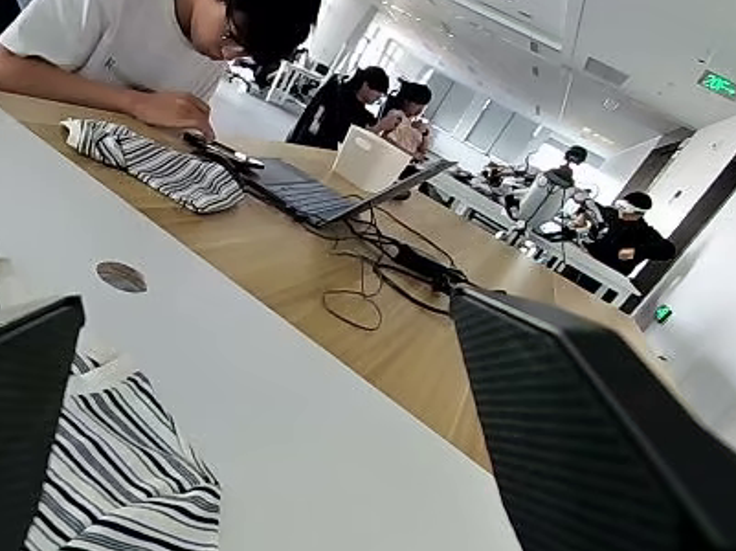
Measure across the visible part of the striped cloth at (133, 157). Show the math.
Actual size ≈ 24.0 cm
Opposite edges: (67, 131), (239, 201)
Apparent size = √((239 − 67)² + (201 − 131)²) = 186 px
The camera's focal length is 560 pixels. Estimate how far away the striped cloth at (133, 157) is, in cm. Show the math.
Distance = focal length × actual size / apparent size = 560 × 24.0 / 186 = 72.3 cm
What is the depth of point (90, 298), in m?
0.413
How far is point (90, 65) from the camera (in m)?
0.934
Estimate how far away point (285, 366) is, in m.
0.456
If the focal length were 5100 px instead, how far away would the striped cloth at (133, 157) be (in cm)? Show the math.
Distance = focal length × actual size / apparent size = 5100 × 24.0 / 186 = 658.1 cm
